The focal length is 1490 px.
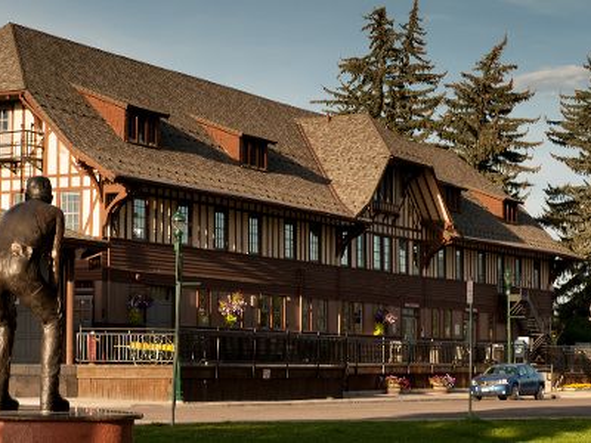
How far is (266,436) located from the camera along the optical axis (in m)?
24.7

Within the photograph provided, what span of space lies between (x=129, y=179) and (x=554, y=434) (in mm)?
22500

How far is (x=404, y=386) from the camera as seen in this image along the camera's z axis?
184ft

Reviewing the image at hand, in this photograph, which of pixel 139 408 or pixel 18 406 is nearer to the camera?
pixel 18 406

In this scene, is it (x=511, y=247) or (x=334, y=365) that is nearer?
(x=334, y=365)

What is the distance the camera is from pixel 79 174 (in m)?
47.0

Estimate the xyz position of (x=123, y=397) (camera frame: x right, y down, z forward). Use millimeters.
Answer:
(-4747, 4873, 41035)

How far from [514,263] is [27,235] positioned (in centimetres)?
6026

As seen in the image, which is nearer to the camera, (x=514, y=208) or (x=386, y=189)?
(x=386, y=189)

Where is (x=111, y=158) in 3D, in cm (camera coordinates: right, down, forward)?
(-575, -196, 4650)

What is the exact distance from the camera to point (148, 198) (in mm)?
48383

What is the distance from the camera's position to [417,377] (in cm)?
5895

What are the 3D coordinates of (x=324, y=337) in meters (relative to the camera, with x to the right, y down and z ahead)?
(0.95, 3.82, 49.29)

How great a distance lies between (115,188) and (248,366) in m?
6.92

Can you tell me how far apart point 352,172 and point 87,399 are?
23.1 meters

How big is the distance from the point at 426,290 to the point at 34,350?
27400 millimetres

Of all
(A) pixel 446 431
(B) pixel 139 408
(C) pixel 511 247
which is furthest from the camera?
(C) pixel 511 247

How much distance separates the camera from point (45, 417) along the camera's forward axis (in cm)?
1681

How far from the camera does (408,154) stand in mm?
64674

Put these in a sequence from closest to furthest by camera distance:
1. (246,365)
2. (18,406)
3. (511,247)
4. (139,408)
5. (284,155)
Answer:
(18,406) < (139,408) < (246,365) < (284,155) < (511,247)

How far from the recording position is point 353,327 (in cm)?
6114

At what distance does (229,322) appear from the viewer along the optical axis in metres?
51.7

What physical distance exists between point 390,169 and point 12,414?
1841 inches
